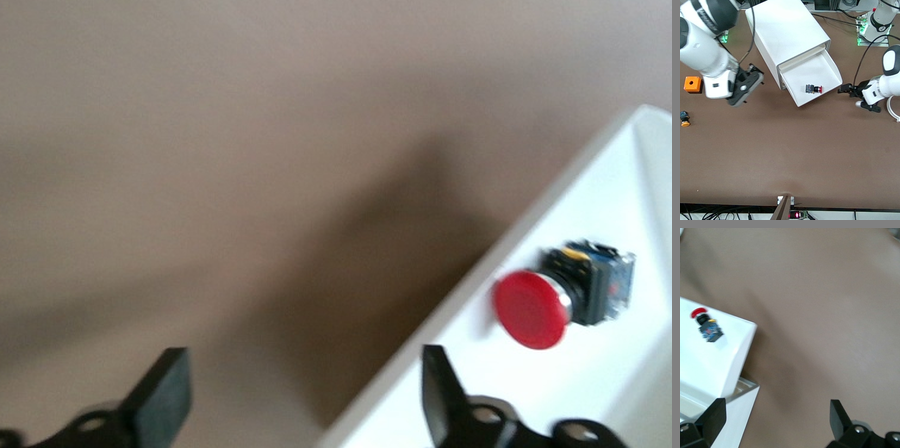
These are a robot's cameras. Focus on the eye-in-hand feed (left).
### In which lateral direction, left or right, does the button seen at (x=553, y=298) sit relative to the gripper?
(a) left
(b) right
b

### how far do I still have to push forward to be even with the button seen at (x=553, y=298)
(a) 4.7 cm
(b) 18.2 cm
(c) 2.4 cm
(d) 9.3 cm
d

